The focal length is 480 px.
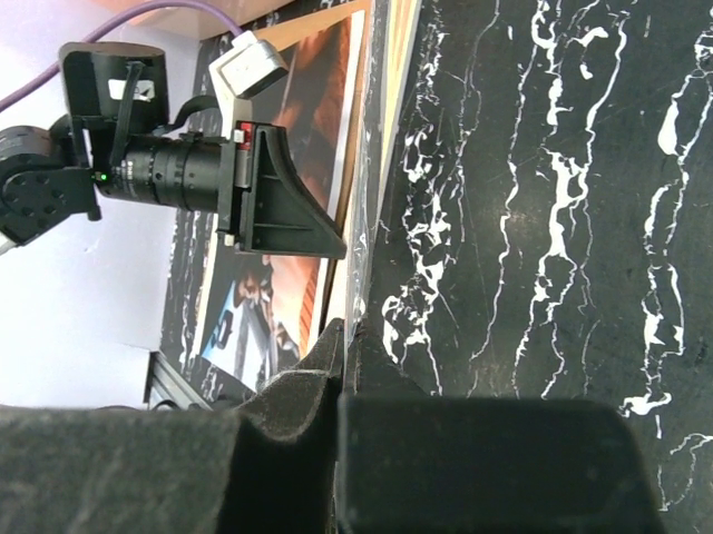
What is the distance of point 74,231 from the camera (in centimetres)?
76.3

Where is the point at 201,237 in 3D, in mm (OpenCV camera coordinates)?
(-233, -44, 737)

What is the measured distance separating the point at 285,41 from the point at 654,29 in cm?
41.7

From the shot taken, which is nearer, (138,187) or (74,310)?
(138,187)

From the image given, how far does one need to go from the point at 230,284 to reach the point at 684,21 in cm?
53.5

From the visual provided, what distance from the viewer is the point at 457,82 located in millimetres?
354

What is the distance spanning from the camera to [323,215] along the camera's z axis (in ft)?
1.325

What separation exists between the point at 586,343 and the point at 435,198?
6.04 inches

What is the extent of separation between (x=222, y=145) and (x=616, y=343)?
0.965 feet

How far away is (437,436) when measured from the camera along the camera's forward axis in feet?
0.104

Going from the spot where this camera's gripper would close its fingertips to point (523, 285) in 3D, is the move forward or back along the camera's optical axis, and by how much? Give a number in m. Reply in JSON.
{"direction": "forward", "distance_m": 0.148}

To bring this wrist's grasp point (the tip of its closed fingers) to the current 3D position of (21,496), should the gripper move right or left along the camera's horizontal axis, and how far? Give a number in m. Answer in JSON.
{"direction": "left", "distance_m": 0.019}

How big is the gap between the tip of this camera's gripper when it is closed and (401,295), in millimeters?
236

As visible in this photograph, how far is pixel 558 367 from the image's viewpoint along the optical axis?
0.900ft

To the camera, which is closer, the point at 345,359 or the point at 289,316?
the point at 345,359

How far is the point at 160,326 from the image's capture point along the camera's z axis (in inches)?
33.55

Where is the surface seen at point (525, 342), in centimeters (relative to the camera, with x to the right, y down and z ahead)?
(10.4, 4.6, 29.2)

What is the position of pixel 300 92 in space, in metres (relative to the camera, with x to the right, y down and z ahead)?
(-0.060, -0.189, 0.527)

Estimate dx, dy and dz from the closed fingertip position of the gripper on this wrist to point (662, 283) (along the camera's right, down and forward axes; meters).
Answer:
(0.155, -0.011, 0.085)

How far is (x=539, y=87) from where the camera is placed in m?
0.299

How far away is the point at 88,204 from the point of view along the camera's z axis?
1.187 ft

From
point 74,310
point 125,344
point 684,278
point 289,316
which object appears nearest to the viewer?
point 684,278

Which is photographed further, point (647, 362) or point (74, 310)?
point (74, 310)

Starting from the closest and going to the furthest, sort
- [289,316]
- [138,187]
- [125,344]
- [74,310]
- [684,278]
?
[684,278]
[138,187]
[289,316]
[74,310]
[125,344]

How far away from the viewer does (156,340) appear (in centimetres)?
86.5

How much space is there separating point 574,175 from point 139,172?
0.307m

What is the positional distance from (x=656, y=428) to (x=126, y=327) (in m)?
0.807
